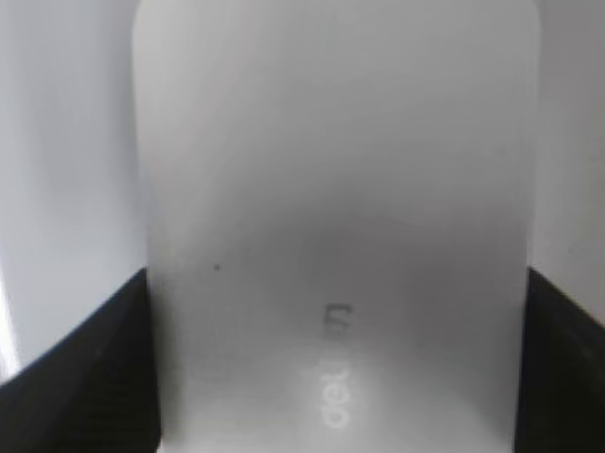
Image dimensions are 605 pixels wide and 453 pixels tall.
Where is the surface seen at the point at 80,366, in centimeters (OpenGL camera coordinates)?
(-2.9, -1.8, -8.7)

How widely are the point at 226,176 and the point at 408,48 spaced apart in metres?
0.034

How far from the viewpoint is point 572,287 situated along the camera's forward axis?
157 millimetres

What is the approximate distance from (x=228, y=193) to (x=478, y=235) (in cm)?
4.0

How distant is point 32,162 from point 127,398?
0.264 ft

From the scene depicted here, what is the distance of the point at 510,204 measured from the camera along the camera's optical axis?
0.100 metres

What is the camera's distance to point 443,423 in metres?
0.108

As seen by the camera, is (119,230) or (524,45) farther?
(119,230)

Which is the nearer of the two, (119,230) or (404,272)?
(404,272)

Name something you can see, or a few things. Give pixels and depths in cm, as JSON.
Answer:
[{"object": "eraser", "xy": [332, 120], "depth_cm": 9.7}]

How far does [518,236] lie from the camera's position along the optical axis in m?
0.102

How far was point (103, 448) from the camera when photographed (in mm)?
87

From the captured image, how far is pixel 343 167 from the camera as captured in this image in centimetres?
9.9

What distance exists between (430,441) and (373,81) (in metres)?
0.060

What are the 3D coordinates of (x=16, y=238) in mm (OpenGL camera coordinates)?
(-69, -3, -162)

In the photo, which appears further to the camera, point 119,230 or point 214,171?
point 119,230

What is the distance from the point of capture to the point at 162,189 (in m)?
0.102

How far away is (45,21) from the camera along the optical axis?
143 millimetres
